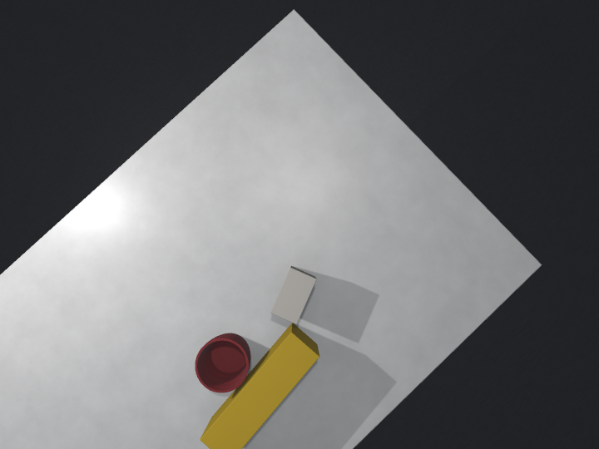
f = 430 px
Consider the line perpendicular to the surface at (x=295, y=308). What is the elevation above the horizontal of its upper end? ~90°
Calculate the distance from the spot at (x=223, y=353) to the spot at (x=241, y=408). ~12.1 centimeters
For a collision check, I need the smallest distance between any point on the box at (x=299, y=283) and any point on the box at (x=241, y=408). ~1.2 centimeters
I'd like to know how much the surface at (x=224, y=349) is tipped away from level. ~0°
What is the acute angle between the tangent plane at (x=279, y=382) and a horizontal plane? ~0°
